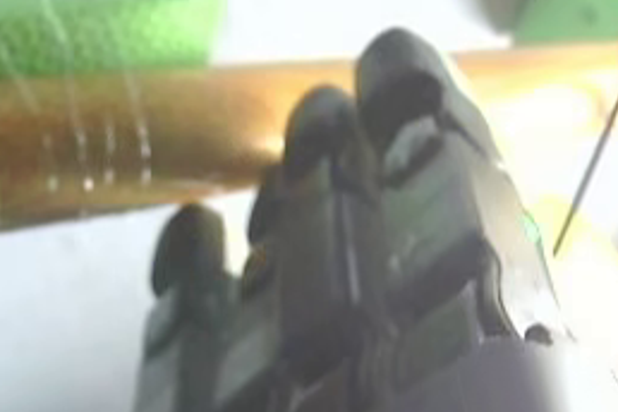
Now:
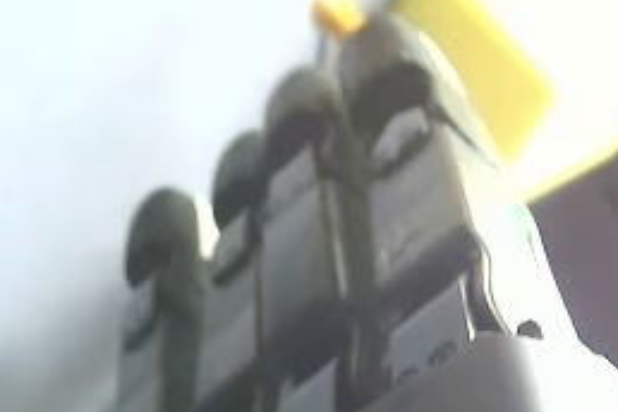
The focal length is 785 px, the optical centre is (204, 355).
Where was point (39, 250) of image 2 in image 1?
out of view
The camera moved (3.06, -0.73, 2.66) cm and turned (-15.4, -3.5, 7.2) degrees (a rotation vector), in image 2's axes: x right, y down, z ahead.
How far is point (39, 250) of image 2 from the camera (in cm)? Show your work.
Same point in image 1: out of view, so can't triangulate
Depth ≈ 41.2 cm
